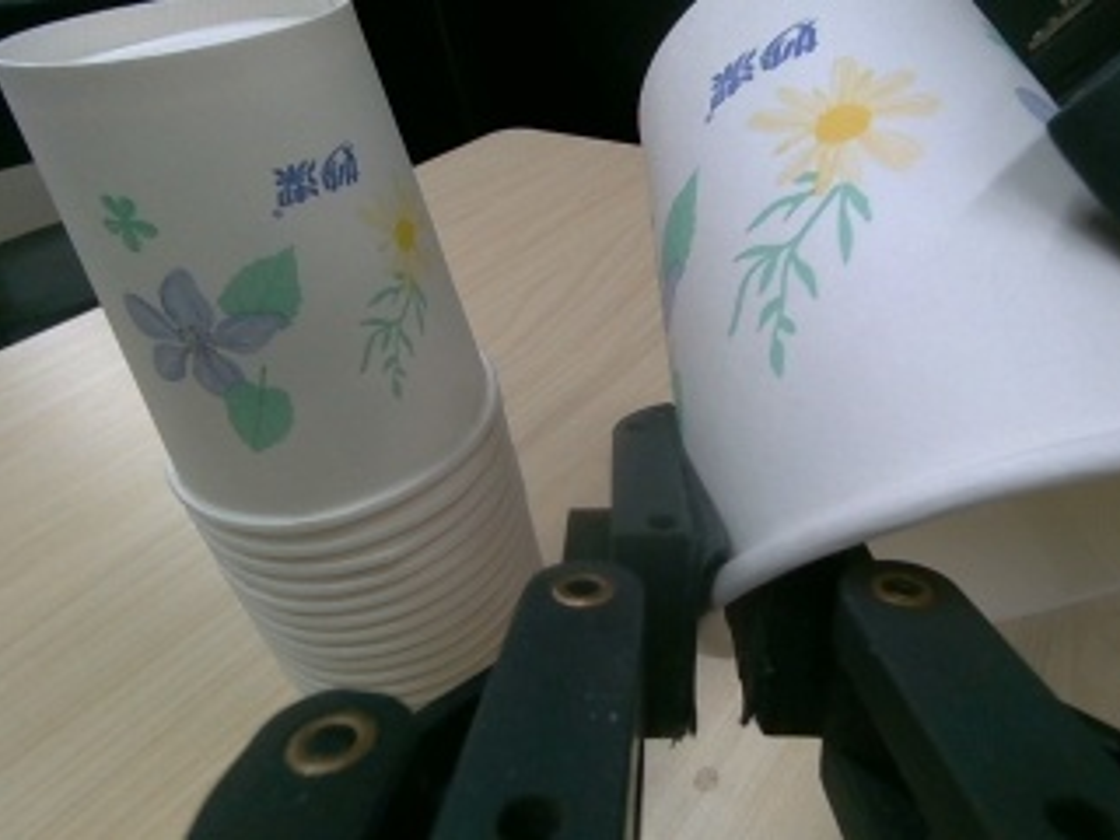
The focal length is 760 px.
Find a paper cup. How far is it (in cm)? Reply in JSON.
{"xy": [201, 110], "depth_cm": 10.7}
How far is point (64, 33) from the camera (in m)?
0.125
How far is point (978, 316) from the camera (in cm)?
6.7
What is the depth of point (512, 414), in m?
0.333
